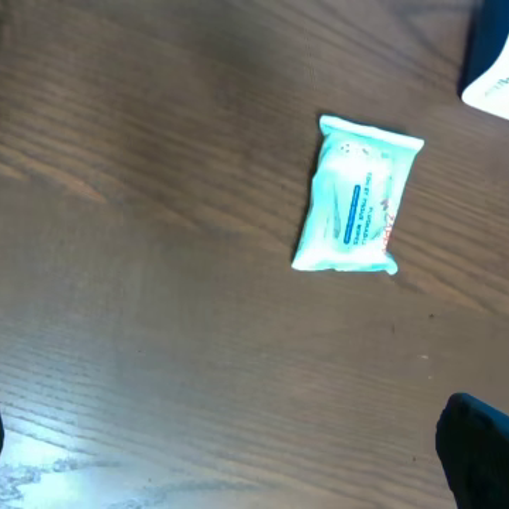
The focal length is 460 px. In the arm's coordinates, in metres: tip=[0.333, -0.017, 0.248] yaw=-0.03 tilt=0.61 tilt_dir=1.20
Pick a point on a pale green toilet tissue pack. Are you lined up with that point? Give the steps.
Pale green toilet tissue pack: pixel (369, 154)
Going straight down, the gripper lands at: (135, 338)
Error right in the picture ≈ 0.178 m
Error up in the picture ≈ 0.146 m
Picture right, in the arm's axes = (cos(yaw), sin(yaw)) = (cos(-0.03), sin(-0.03)) = (1.000, -0.030)
Picture up, in the arm's axes = (-sin(yaw), cos(yaw)) = (0.030, 1.000)
Move = error right · picture right + error up · picture up = 0.178 · (1.000, -0.030) + 0.146 · (0.030, 1.000) = (0.182, 0.141) m
New position = tip + move = (0.333, -0.017) + (0.182, 0.141) = (0.515, 0.124) m
Length of the move = √(0.182² + 0.141²) = 0.230 m
Lined up (within 0.02 m)? 0.230 ≥ 0.02, so no
